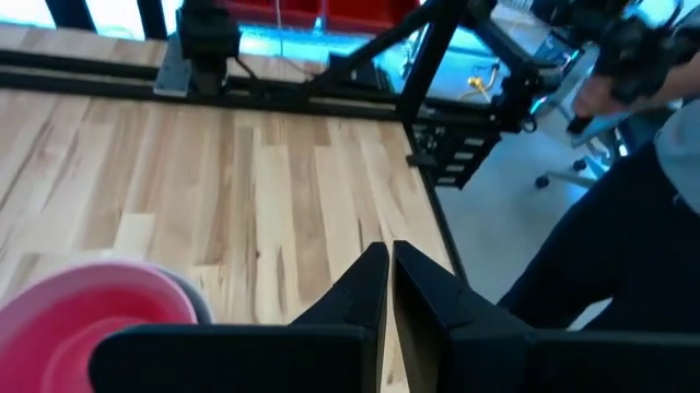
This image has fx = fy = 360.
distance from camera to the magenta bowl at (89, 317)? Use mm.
307 millimetres.
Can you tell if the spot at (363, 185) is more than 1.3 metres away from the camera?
Nope.
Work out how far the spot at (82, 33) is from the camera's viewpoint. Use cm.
62.9 centimetres.
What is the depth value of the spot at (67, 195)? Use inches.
17.5 inches.
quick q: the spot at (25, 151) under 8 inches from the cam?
Nope.
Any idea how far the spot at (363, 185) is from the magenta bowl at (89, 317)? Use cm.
39.7 centimetres.
